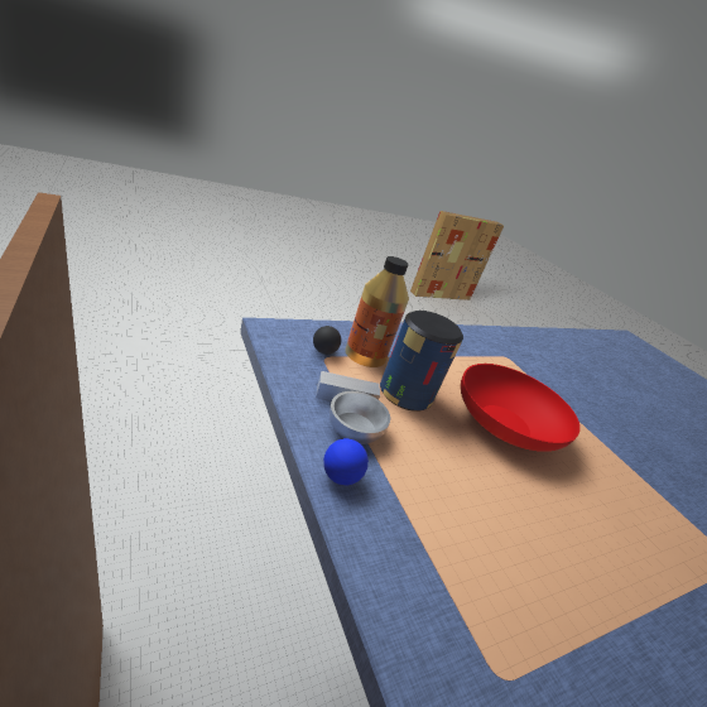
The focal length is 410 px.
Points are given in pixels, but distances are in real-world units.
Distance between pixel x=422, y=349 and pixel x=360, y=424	0.112 metres
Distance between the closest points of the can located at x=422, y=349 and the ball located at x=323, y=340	0.073 metres
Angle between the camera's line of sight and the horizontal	31 deg
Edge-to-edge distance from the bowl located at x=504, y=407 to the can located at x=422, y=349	0.026 metres
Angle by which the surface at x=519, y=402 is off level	30 deg
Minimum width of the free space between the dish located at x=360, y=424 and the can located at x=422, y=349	0.041 metres
